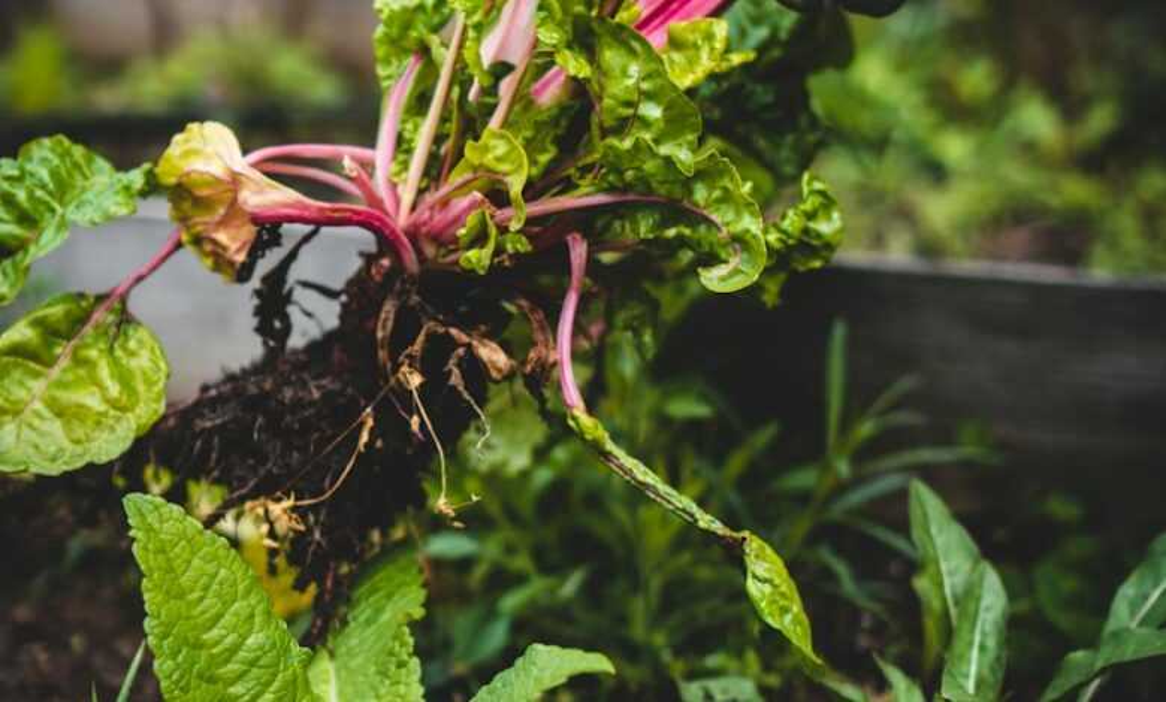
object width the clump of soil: 17.0cm
